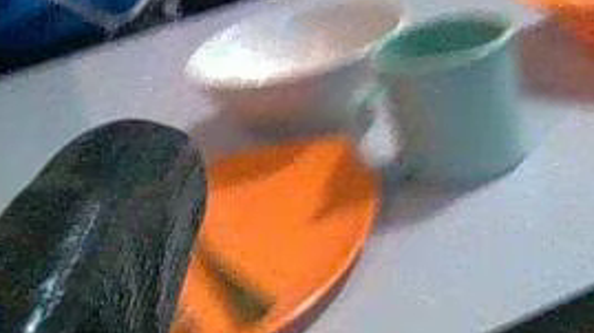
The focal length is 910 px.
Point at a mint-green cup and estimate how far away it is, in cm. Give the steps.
Pixel: (449, 80)
Opposite edges: (389, 107), (516, 93)
Size in pixels = √((516 − 389)² + (107 − 93)²) = 128 px
Actual size ≈ 7.1 cm
Distance = focal length × actual size / size in pixels = 910 × 7.1 / 128 = 50.5 cm
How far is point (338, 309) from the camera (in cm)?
42.3
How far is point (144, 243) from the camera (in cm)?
8.2
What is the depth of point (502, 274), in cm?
42.2
